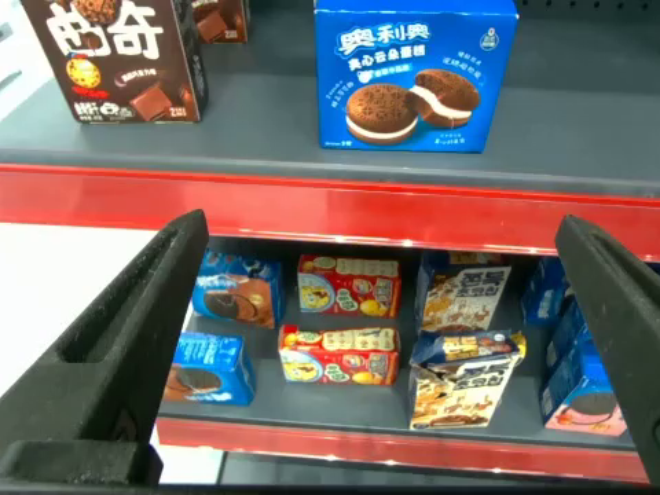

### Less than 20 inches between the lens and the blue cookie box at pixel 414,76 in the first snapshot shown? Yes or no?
Yes.

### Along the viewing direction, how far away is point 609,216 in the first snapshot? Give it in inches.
10.4

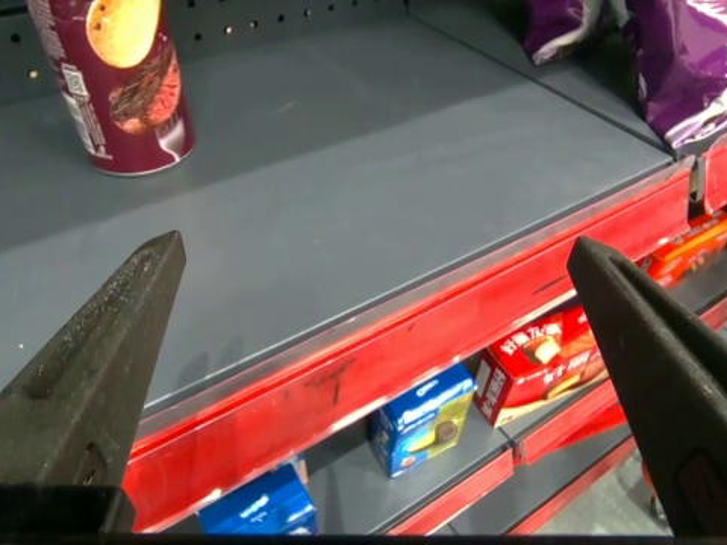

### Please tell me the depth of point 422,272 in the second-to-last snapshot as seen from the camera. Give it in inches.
21.9

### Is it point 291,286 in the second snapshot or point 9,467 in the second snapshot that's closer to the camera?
point 9,467 in the second snapshot

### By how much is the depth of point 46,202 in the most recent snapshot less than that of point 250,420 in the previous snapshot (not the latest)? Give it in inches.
11.8

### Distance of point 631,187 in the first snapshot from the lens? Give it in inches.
10.1

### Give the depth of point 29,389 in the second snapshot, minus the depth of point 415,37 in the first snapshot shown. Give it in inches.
-6.4

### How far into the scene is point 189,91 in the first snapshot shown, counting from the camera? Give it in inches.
11.6

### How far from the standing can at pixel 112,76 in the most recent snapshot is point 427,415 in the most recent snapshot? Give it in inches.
16.1

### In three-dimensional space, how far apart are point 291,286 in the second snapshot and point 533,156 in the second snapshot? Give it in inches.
7.6

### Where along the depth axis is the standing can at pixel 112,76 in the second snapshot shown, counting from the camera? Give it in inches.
9.0

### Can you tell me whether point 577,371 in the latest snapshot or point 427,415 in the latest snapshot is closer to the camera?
point 427,415 in the latest snapshot

